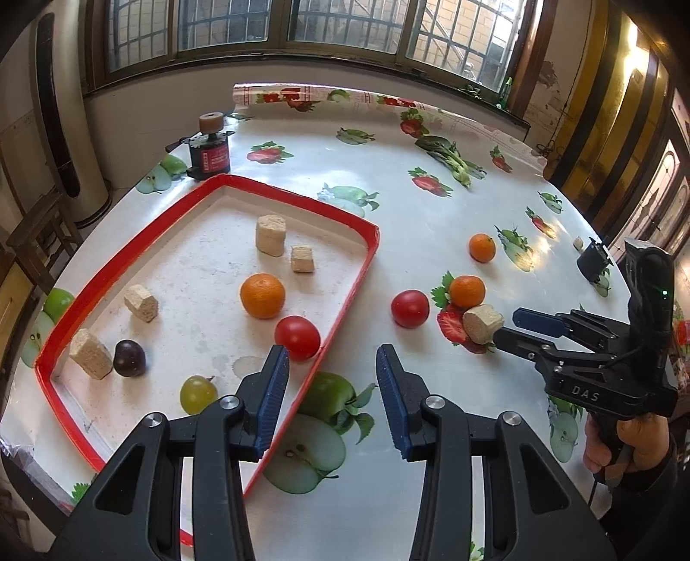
how far behind the dark purple plum at pixel <128, 357>, depth-wise, is the spot at pixel <526, 326>, in inches?
=> 2.1 inches.
Could you work out the distance between the glossy red tomato at pixel <298, 338> and the red-rimmed rectangular tray at pixel <130, 268>, in inches?
=> 7.2 inches.
Who's farther from the camera here, the red-rimmed rectangular tray at pixel <130, 268> or the glossy red tomato at pixel <298, 338>?
=> The red-rimmed rectangular tray.
So how far away from us is the spot at pixel <225, 426> in this picture, in inches?
=> 2.6 inches.
Is it the spot at pixel <416, 162> or the spot at pixel <378, 430> that's closer to the camera?
=> The spot at pixel <378, 430>.
